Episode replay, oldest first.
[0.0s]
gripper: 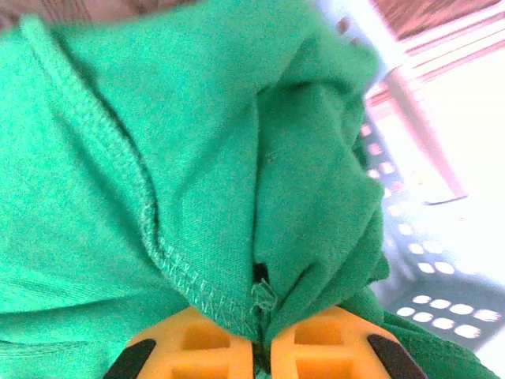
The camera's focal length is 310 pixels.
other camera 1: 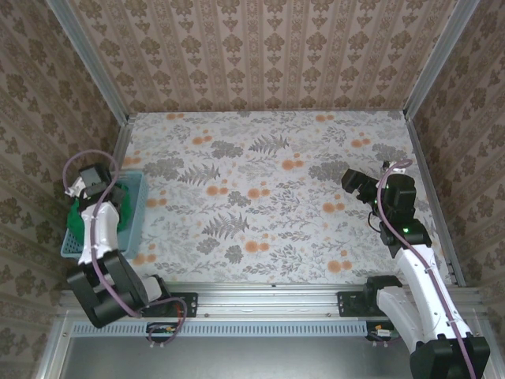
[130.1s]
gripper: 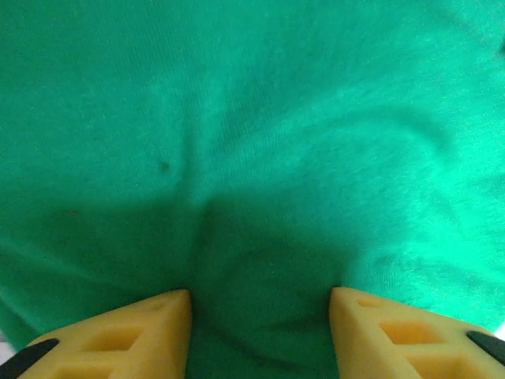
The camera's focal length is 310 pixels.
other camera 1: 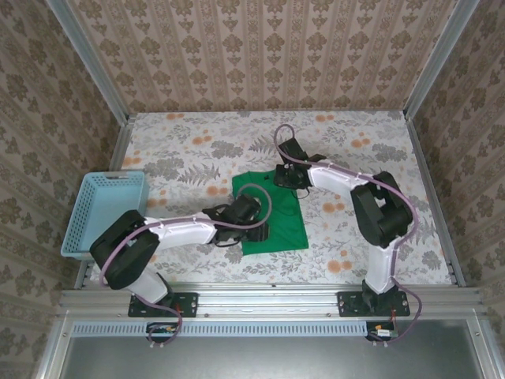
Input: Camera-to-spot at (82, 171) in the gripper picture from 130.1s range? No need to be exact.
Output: 3 in.
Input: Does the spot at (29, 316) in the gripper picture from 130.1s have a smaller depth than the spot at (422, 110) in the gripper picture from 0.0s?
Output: Yes.
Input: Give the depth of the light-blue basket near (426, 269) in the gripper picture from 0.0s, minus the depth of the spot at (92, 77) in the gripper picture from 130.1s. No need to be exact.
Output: 6 in.
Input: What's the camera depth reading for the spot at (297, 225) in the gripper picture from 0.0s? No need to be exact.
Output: 3 in.
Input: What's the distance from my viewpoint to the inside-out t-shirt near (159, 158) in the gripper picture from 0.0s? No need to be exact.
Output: 3 in.
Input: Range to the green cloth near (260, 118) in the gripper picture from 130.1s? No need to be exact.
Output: 3 in.
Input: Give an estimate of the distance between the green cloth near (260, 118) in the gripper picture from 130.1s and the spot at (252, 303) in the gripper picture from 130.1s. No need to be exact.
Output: 2 in.
